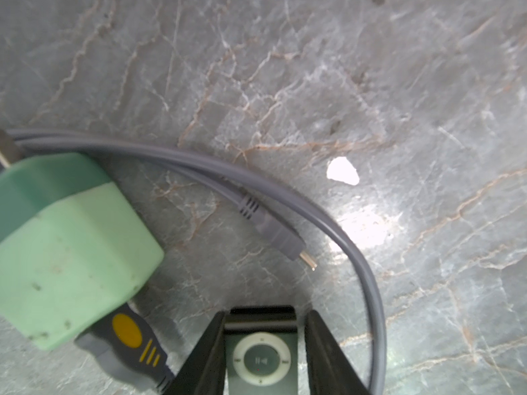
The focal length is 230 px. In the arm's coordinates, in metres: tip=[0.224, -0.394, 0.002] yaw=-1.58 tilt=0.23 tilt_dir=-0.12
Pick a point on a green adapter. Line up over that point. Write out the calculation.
Green adapter: at (19, 235)
Spot straight below the gripper: (263, 322)
Offset right in the picture ≈ -0.062 m
Offset up in the picture ≈ 0.048 m
Picture right, in the arm's axes = (cos(yaw), sin(yaw)) = (cos(-1.58), sin(-1.58)) = (-0.009, -1.000)
Picture up, in the arm's axes = (-sin(yaw), cos(yaw)) = (1.000, -0.009)
Move = offset right · picture right + offset up · picture up = -0.062 · (-0.009, -1.000) + 0.048 · (1.000, -0.009) = (0.049, 0.062) m
Target = tip + move = (0.224, -0.394) + (0.049, 0.062) = (0.273, -0.332) m
Length of the move = √(0.049² + 0.062²) = 0.079 m
Lined up already (within 0.02 m)? 0.079 ≥ 0.02, so no
